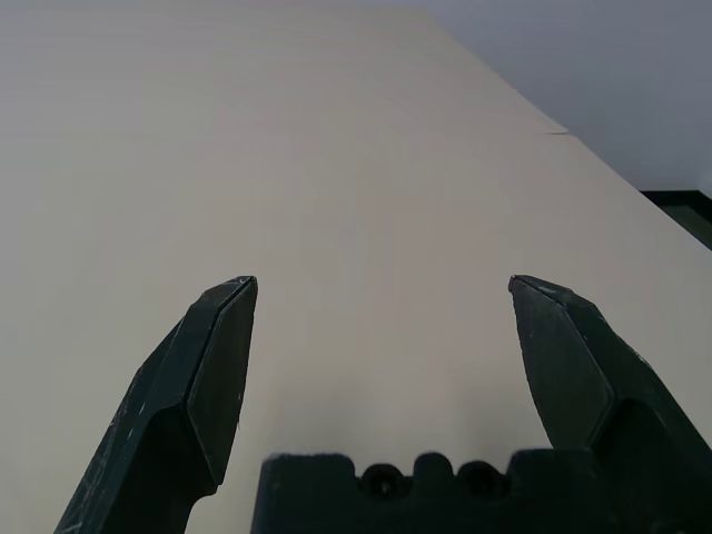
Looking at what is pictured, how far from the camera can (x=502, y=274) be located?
247 mm

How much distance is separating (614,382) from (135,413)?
3.21 inches

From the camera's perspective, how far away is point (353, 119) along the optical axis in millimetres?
402

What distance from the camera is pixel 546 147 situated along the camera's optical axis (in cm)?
38.4

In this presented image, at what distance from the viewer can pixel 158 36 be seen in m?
0.57

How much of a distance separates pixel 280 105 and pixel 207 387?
14.97 inches

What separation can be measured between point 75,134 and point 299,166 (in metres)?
0.18

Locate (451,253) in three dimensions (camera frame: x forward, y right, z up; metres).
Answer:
(0.257, 0.060, 0.008)

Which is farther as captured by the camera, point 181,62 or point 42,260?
point 181,62

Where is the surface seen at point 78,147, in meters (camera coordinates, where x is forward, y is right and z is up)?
(0.329, -0.203, 0.091)

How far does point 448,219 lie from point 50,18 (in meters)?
0.65

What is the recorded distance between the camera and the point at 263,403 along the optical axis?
0.18 meters

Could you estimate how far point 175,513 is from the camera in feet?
0.25

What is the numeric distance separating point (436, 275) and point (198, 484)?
7.06 inches

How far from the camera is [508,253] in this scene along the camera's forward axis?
0.26 m

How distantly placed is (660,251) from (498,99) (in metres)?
0.27

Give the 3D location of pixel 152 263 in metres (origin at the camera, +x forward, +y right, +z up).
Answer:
(0.235, -0.105, 0.002)

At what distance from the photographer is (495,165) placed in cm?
35.0

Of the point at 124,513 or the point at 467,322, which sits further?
the point at 467,322

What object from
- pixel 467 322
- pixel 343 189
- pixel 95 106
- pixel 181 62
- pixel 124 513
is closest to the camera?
pixel 124 513

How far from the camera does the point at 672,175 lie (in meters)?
1.26

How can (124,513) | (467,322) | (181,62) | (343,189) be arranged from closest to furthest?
(124,513)
(467,322)
(343,189)
(181,62)
